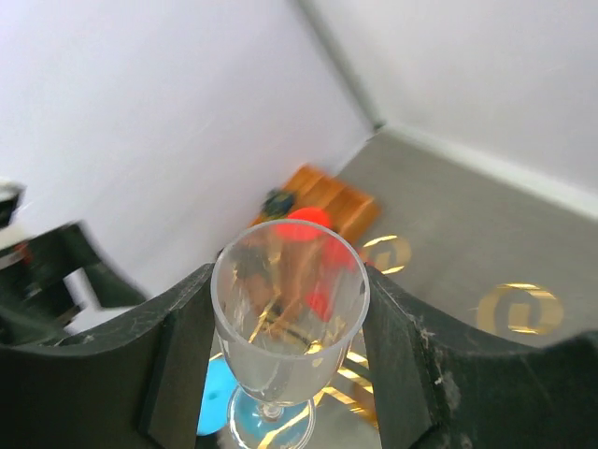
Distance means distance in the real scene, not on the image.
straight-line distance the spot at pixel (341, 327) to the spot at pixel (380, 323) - 4 centimeters.
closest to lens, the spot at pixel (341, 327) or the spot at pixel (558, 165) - The spot at pixel (341, 327).
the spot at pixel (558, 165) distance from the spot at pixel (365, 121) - 49 centimeters.
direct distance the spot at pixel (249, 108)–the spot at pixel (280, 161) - 15 centimeters.
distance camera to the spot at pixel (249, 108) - 80 centimeters.
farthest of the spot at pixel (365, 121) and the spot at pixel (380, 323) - The spot at pixel (365, 121).
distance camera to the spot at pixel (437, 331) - 8 centimeters.
